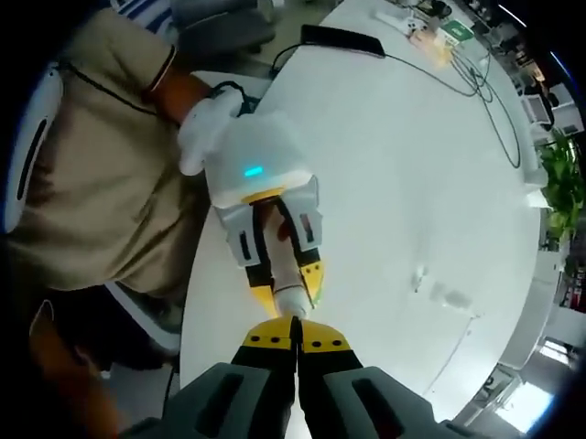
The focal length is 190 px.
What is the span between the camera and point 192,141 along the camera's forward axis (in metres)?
0.085

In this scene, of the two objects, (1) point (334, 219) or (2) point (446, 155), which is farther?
(2) point (446, 155)

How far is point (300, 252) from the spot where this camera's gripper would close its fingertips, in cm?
5.6

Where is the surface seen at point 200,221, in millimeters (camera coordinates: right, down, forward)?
(-143, -5, 249)

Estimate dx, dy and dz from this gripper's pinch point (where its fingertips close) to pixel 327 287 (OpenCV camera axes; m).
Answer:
(0.021, 0.023, 0.107)

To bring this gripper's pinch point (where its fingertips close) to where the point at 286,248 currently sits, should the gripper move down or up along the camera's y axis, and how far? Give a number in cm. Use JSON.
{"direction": "up", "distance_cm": 3.0}

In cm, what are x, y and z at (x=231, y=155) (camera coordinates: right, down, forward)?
(-3.7, -3.7, 9.2)

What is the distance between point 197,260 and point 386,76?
0.424m

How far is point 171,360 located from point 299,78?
57.6cm

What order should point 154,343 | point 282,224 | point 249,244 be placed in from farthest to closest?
1. point 154,343
2. point 282,224
3. point 249,244

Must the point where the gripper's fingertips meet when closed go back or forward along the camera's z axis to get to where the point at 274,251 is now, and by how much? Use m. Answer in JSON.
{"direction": "forward", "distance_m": 0.087}

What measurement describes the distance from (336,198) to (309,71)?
0.679 feet

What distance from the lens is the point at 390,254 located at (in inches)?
9.72

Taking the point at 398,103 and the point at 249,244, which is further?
the point at 398,103

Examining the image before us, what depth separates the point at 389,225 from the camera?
0.246 metres

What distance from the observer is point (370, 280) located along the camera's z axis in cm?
24.3

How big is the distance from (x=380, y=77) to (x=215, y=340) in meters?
0.494

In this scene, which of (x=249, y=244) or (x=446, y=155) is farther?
(x=446, y=155)

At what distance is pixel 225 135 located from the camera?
92 millimetres

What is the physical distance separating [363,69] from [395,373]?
557mm

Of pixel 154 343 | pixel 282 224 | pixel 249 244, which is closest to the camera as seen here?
pixel 249 244

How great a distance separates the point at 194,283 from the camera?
212 millimetres

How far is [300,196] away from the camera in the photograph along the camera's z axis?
0.165 metres

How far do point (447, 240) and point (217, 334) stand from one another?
0.385 m

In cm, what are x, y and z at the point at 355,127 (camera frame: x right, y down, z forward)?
(7.5, -13.7, 23.9)

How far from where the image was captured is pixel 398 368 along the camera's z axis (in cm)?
25.7

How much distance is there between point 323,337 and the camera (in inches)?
3.16
